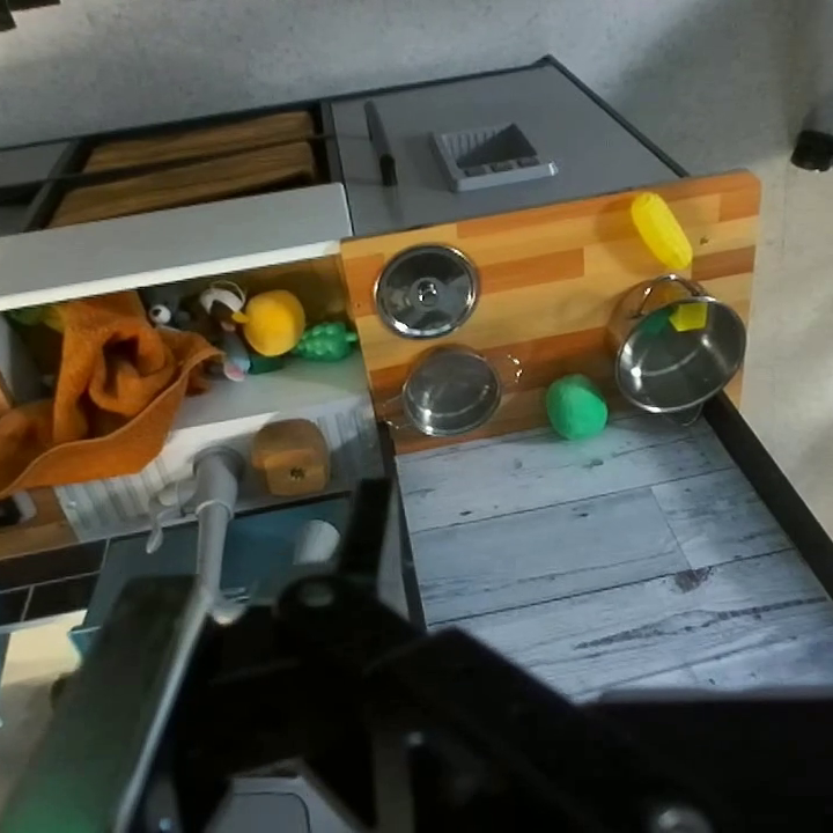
I need the width of the round metal lid at (x=427, y=287).

0.10 m

What distance is there between the smaller silver pot at (x=452, y=385) and the round metal lid at (x=427, y=287)?

0.10 m

Do you know how wide the smaller silver pot at (x=452, y=385) is?

0.10 m

